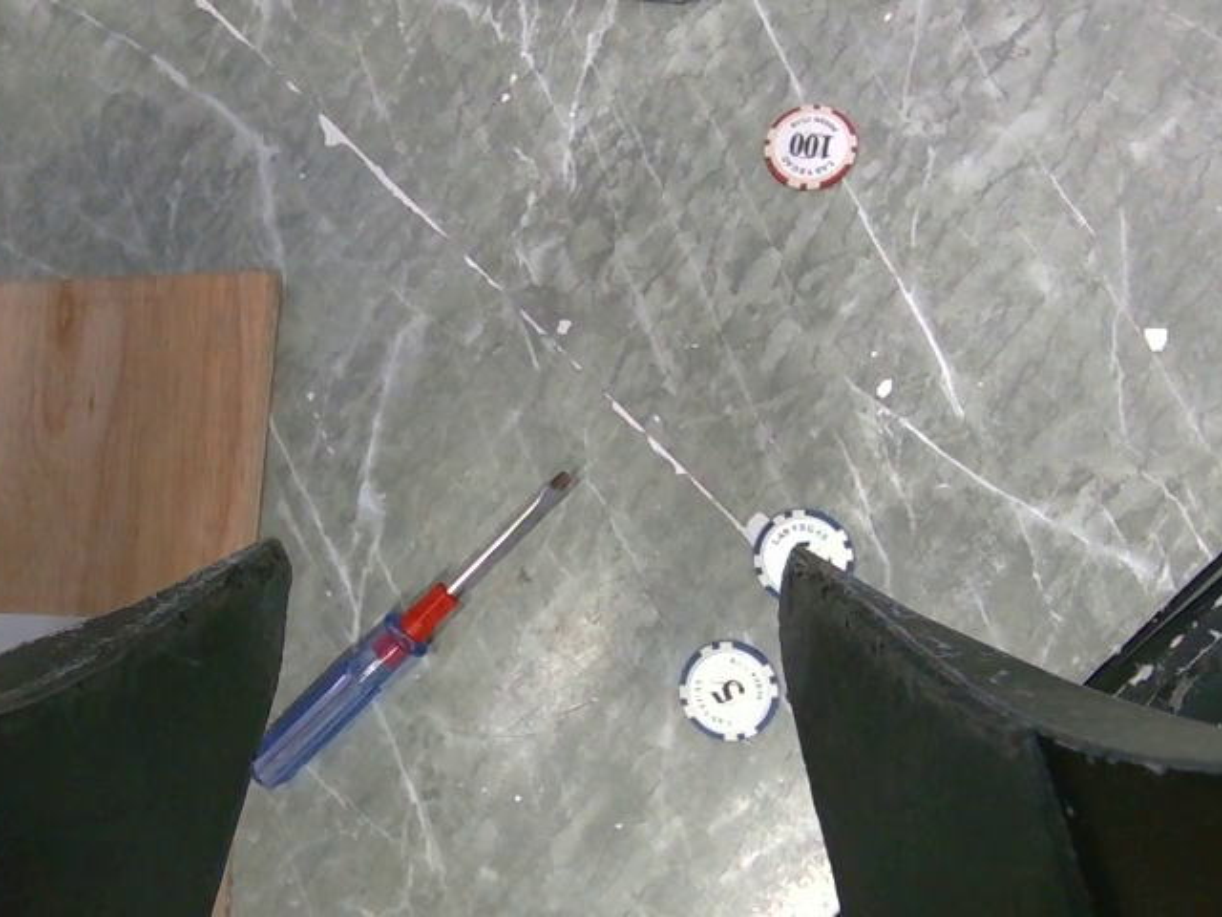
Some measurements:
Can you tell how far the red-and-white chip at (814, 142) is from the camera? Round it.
about 37cm
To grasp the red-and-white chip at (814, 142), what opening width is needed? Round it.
about 4cm
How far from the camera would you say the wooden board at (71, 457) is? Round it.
about 41cm
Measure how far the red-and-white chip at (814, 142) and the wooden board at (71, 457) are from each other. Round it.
about 39cm
